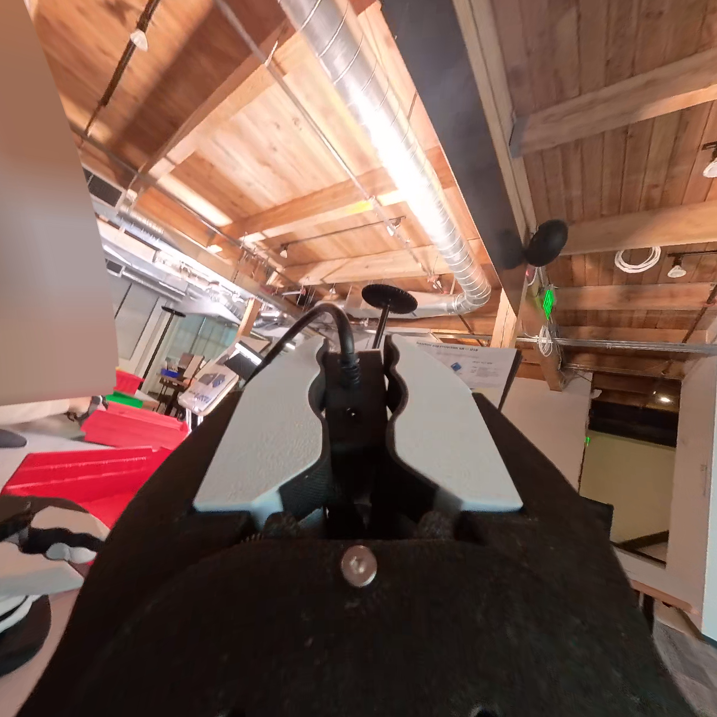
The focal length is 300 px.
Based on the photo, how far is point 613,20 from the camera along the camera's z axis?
162.8 cm

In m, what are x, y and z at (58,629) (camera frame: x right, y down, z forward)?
(-0.327, 0.295, 0.328)

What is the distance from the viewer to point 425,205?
221.9 centimetres

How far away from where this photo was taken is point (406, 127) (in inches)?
71.33

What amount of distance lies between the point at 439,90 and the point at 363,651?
1.850 m

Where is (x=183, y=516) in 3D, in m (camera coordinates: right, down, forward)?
(-0.035, 0.032, 0.060)

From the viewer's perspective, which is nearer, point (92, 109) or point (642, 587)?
point (642, 587)

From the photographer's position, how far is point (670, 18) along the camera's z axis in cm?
156.6

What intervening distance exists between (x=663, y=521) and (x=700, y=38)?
591.6cm

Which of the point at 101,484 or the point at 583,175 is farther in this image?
the point at 583,175

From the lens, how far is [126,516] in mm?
60

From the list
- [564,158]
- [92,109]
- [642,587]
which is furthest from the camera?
[92,109]

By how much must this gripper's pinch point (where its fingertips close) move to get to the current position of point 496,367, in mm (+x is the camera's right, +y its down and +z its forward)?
(332, 30, 578)

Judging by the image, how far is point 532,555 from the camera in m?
0.055

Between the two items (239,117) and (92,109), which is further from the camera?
(92,109)

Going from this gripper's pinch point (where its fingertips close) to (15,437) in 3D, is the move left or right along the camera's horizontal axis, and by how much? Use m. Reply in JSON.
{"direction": "left", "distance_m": 0.867}

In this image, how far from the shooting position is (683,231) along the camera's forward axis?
95.15 inches

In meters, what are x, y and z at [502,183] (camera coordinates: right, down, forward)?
(1.026, -1.253, 2.150)

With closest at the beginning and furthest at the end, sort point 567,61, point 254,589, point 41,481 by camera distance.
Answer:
point 254,589 → point 41,481 → point 567,61

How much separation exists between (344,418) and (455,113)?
6.301 feet

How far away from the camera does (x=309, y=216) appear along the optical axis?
349.3 cm

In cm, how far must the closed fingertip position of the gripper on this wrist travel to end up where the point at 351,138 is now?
330.6

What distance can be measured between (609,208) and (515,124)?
1252mm

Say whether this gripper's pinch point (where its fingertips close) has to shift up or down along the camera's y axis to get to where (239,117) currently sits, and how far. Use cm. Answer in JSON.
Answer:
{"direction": "up", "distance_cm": 231.3}

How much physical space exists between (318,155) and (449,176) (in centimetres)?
142.3

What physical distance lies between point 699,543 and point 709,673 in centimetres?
135.0

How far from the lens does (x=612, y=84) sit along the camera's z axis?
1878mm
